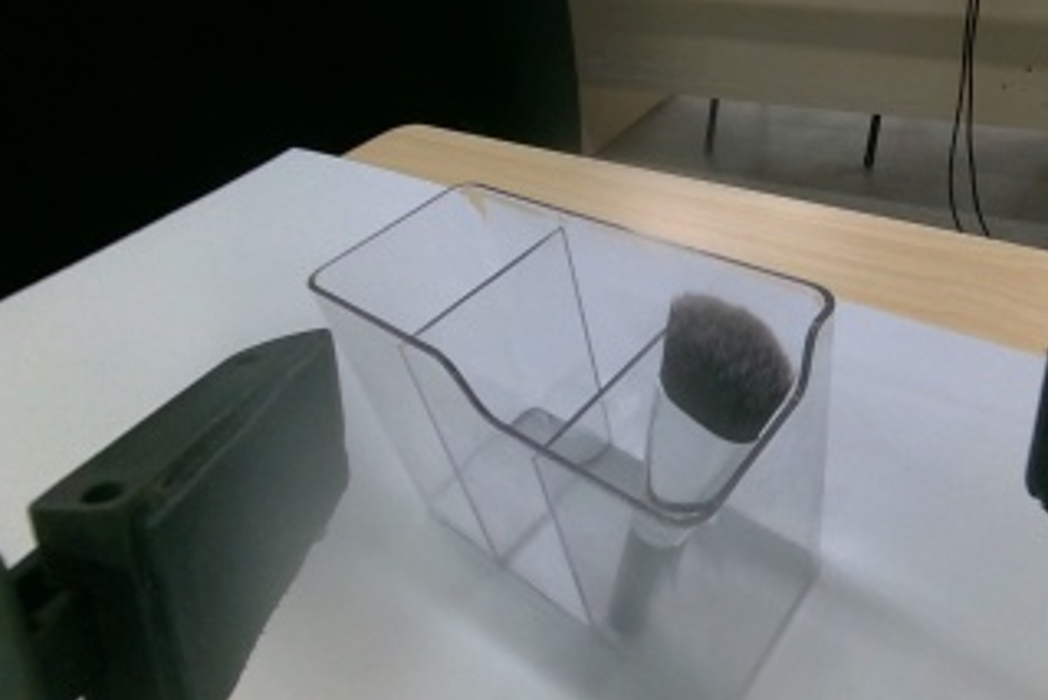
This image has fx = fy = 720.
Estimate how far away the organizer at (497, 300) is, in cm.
20.1
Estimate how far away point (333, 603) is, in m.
0.23
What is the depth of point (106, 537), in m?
0.06
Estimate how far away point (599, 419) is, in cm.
17.1
